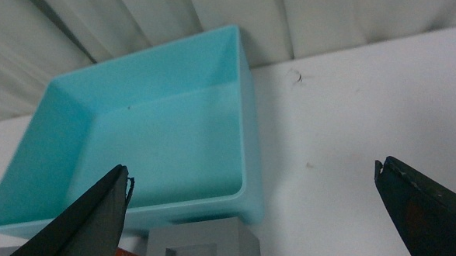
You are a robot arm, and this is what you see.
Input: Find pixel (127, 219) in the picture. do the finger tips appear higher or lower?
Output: higher
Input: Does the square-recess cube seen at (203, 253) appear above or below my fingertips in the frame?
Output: below
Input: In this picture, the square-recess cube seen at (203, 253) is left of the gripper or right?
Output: left
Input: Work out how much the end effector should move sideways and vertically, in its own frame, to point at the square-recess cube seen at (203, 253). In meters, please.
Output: 0.015 m to the left, 0.101 m down
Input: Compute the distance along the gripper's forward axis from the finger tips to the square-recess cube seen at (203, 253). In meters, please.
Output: 0.036 m
